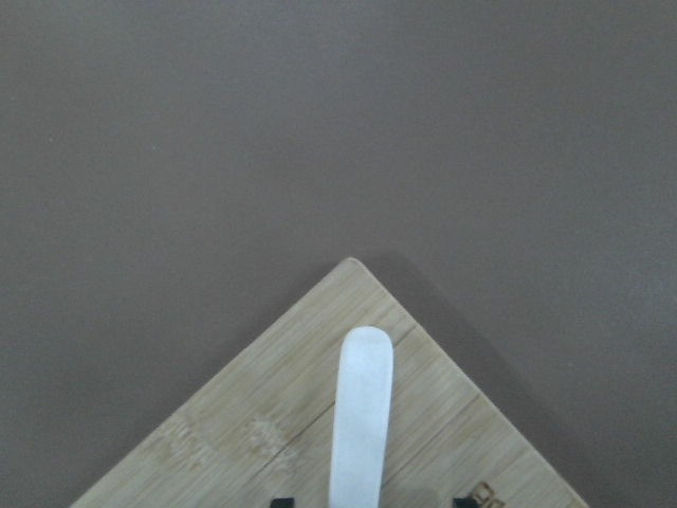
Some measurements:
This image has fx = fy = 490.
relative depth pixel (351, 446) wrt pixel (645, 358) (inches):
-1.2
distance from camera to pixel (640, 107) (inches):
7.6
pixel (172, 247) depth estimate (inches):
7.4
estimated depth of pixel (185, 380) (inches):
7.1
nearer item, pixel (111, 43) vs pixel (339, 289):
pixel (339, 289)
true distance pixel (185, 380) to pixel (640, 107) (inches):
8.1
